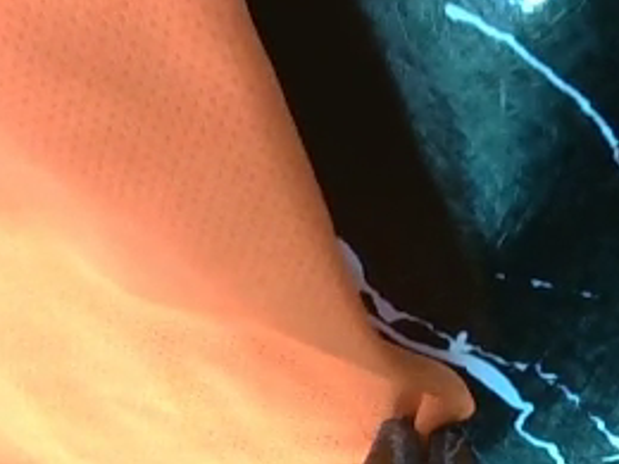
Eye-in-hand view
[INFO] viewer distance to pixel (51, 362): 6.5 inches
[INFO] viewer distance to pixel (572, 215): 4.4 inches
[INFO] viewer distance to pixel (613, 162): 4.2 inches
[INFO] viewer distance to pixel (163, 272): 5.3 inches
